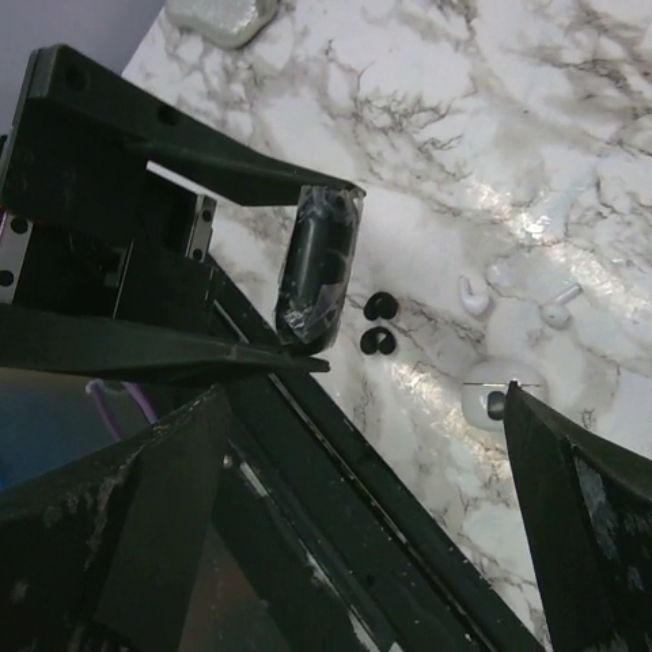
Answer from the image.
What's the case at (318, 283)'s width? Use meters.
Approx. 0.025 meters
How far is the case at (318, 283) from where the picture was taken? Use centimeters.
Approx. 19.7 centimeters
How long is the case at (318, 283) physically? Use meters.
Approx. 0.063 meters
